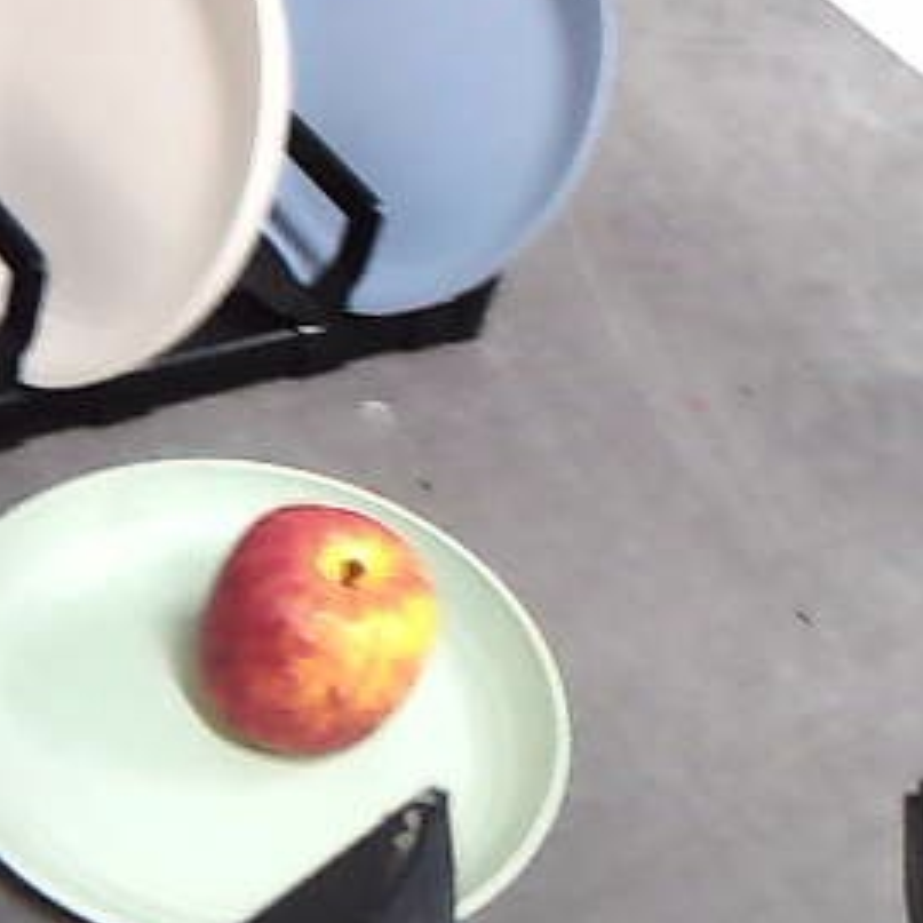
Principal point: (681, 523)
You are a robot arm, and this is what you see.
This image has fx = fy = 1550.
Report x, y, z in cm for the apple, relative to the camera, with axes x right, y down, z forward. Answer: [-10.8, 2.6, 47.1]
